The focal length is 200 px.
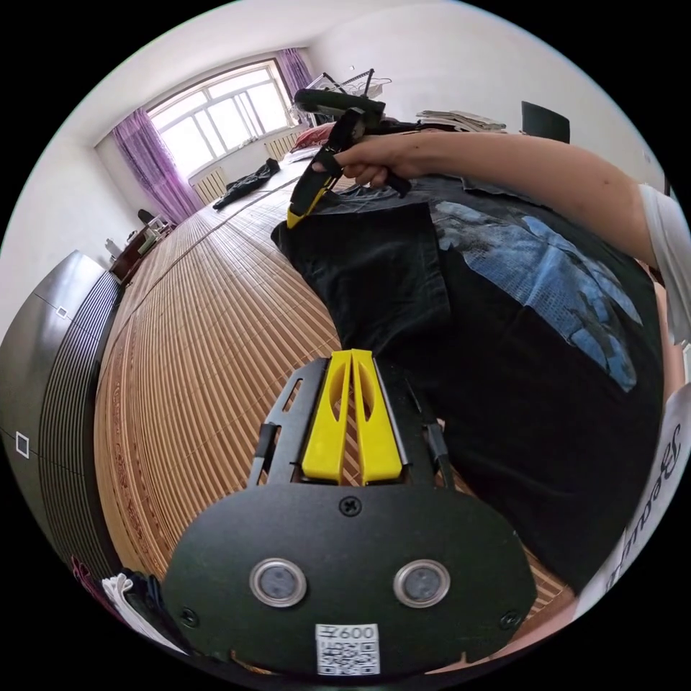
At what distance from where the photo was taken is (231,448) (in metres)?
0.19

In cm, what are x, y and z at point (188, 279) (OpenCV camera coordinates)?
(-43.4, -19.3, 41.7)

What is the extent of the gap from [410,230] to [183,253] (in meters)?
0.81

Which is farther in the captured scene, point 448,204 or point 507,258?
point 448,204

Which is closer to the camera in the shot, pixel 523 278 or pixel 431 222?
pixel 523 278

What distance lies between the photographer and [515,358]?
0.17 meters

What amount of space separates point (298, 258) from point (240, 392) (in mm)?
220

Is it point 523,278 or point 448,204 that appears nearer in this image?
point 523,278

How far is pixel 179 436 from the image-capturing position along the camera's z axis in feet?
0.69

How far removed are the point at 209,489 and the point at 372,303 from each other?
0.30 m

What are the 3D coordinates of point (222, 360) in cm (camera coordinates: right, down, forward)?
(-18.2, 1.2, 25.2)

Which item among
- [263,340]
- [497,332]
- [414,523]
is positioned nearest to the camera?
[414,523]

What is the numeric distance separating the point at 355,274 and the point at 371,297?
1.82 inches

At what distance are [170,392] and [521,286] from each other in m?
0.55

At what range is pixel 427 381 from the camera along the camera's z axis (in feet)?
0.59

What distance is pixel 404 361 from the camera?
0.20m

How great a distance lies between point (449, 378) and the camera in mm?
177

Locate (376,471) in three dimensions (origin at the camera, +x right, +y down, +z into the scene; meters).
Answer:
(0.009, 0.041, 0.062)

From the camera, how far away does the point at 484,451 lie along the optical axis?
14.0 centimetres

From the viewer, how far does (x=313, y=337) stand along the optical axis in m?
0.23

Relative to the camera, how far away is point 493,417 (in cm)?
15.1

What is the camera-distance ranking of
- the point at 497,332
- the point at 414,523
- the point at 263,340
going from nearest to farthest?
1. the point at 414,523
2. the point at 497,332
3. the point at 263,340

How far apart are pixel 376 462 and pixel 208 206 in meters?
1.76
